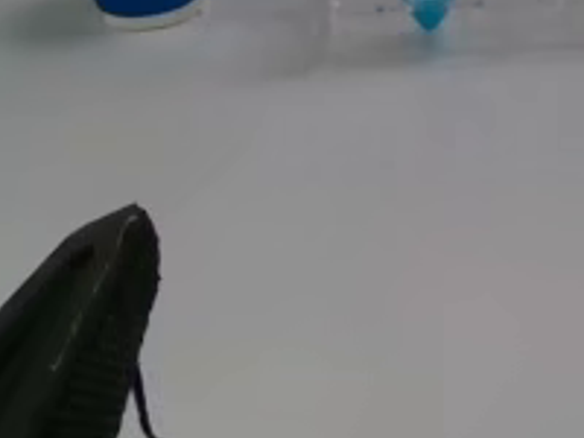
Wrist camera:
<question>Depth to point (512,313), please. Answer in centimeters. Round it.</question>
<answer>I'd estimate 32 centimeters.</answer>
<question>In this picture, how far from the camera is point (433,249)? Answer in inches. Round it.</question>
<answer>The depth is 14 inches.</answer>
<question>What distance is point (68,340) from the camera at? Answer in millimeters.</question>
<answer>Roughly 93 millimeters from the viewpoint.</answer>
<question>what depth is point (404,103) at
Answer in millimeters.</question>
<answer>Point (404,103) sits about 443 millimeters away.</answer>
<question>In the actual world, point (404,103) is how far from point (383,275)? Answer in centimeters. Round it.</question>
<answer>Just about 12 centimeters.</answer>
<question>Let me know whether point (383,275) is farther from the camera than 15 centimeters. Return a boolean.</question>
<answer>True</answer>
